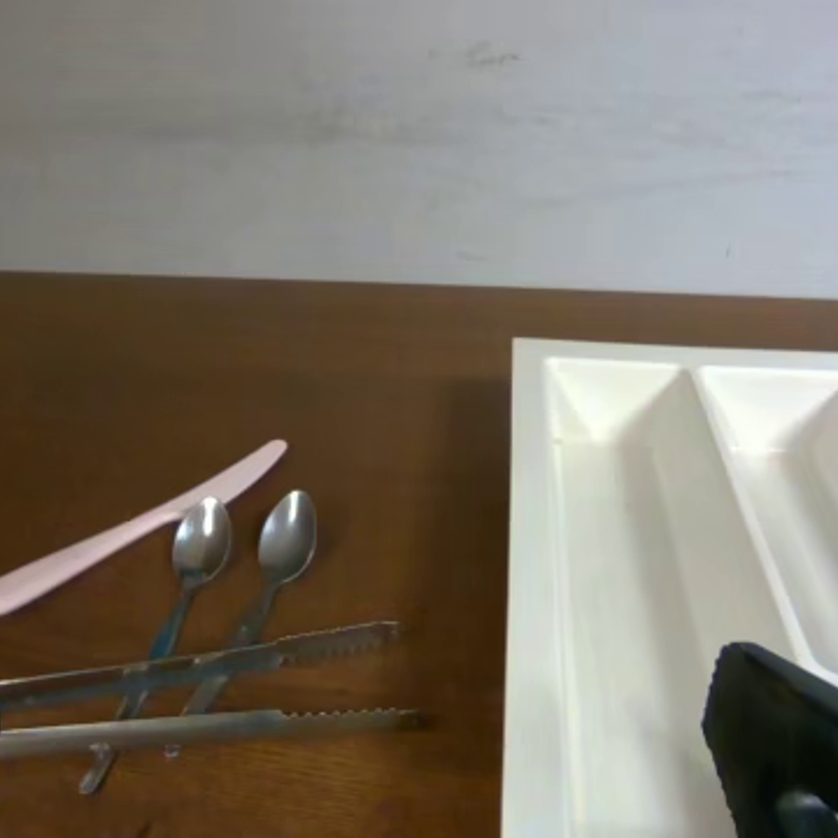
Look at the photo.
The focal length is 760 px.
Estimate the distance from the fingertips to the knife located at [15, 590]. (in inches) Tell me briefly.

Distance is 12 in.

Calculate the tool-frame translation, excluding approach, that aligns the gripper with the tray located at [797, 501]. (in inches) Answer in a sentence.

Move the gripper 9 in to the right and 5 in down.

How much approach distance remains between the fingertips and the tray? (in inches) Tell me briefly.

10 in along the approach axis.

